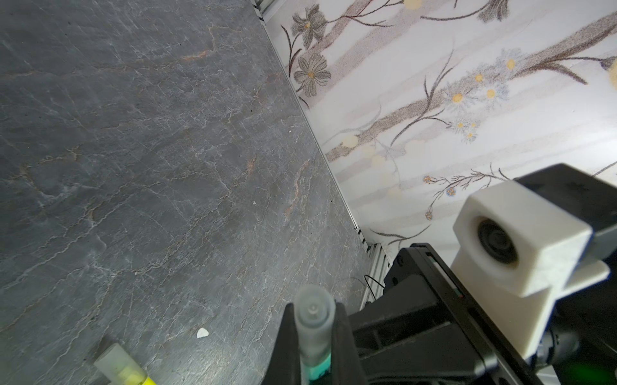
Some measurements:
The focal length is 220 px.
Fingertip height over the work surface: 187mm
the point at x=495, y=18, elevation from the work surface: 412mm
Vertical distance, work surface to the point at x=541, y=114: 434mm
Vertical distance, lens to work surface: 253mm
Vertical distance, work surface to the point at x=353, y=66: 136mm
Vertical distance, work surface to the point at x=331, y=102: 47mm
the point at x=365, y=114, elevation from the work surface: 117mm
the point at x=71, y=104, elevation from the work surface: 0mm
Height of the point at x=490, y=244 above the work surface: 257mm
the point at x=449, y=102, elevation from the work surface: 297mm
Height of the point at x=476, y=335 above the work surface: 237mm
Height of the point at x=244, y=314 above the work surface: 0mm
